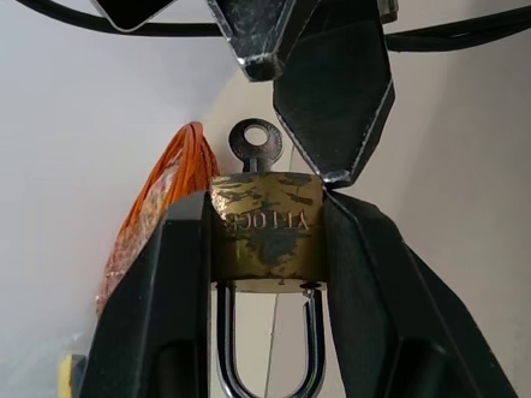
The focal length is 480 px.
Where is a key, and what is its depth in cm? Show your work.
Pixel: (256, 148)
Endpoints: (230, 144), (282, 144)
Apparent span = 282 - 230 = 52 px
Actual span: about 1.2 cm
Distance = focal length * actual span / apparent span = 480 * 1.2 / 52 = 11.1 cm
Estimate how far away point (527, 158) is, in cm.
20.2
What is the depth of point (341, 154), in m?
0.117
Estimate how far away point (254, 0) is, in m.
0.082
